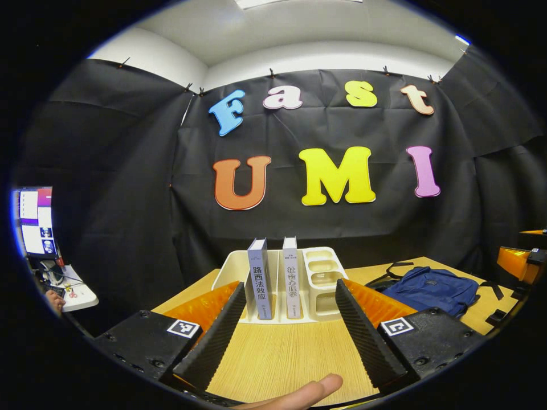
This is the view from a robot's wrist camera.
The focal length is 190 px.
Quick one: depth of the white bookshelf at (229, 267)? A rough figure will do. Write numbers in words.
fifty-two centimetres
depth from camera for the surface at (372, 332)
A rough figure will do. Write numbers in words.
six centimetres
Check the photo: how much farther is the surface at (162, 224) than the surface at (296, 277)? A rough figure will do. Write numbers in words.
forty-three centimetres
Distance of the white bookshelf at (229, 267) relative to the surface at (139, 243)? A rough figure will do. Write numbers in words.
fifty-four centimetres
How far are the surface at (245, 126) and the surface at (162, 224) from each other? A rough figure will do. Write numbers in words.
seventy-five centimetres
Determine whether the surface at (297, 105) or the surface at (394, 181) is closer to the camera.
the surface at (394, 181)
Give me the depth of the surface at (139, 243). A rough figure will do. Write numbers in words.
sixty-eight centimetres
